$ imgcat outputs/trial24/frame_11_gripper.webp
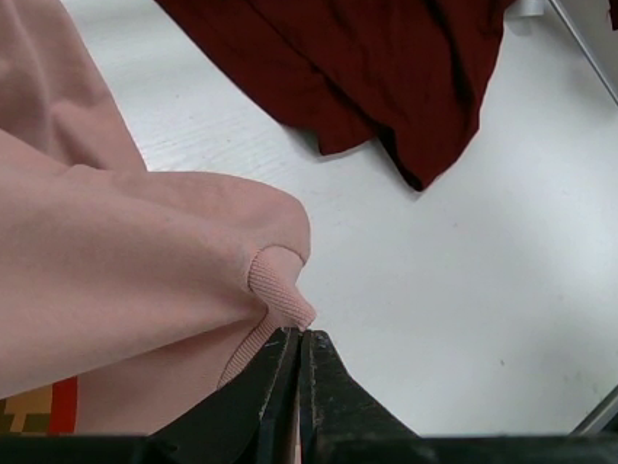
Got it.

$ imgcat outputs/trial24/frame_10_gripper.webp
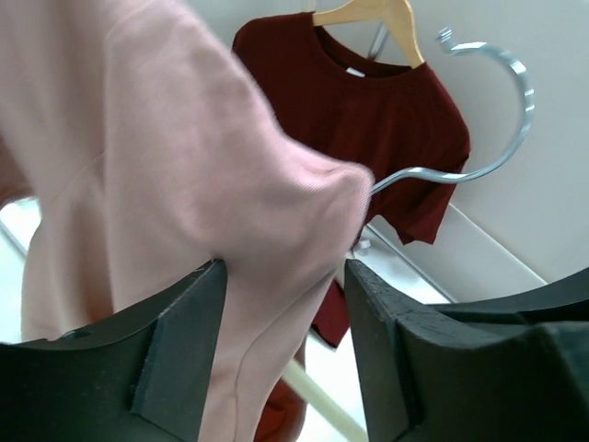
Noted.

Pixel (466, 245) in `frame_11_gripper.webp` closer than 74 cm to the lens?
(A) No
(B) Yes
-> B
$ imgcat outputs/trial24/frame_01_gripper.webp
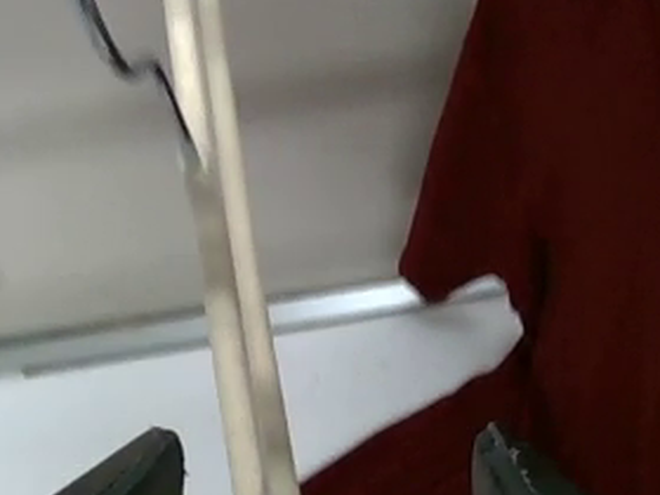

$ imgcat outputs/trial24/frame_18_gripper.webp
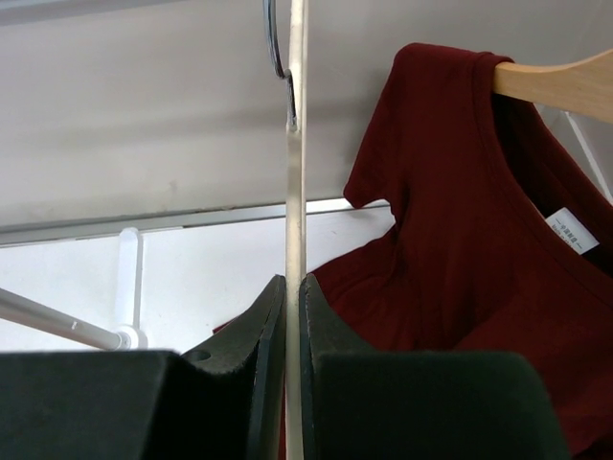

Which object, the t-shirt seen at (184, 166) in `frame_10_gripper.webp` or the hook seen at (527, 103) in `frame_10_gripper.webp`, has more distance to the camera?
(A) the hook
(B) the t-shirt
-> A
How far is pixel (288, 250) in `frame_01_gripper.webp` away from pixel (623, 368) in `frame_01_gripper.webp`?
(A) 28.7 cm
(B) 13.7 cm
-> A
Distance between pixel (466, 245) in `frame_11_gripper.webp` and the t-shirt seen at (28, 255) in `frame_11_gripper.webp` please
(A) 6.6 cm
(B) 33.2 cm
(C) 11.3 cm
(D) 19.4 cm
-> B
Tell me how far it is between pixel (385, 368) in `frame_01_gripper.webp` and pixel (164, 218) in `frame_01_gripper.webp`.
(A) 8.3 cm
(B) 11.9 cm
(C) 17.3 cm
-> C
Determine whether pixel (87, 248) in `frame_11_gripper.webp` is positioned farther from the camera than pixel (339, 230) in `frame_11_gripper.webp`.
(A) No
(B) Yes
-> A
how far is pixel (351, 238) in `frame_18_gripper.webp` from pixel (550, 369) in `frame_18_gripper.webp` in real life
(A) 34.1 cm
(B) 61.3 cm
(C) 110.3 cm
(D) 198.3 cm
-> A
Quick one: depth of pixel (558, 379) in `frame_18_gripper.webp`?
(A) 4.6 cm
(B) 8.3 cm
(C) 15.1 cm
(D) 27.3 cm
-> D
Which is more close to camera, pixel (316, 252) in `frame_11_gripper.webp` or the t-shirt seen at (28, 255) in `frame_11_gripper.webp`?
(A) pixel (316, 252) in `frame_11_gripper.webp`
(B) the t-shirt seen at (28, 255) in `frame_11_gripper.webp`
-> B
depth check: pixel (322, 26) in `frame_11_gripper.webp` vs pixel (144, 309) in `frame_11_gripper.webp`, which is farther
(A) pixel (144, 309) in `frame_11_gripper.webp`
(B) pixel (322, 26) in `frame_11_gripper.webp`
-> B
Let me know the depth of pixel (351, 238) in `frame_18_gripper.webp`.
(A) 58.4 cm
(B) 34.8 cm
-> A
